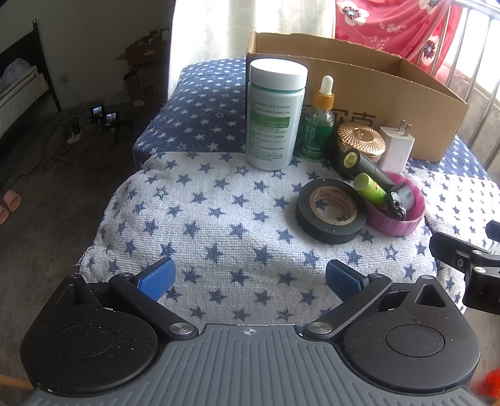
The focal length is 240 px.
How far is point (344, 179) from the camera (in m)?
0.235
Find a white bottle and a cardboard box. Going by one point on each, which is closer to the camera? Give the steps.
White bottle: pixel (277, 83), depth ≈ 16.6 cm
Cardboard box: pixel (379, 89), depth ≈ 20.2 cm
Comparison: 16.6 < 20.2
Closer to the camera: white bottle
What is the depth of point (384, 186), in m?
0.189
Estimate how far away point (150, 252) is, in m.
0.175
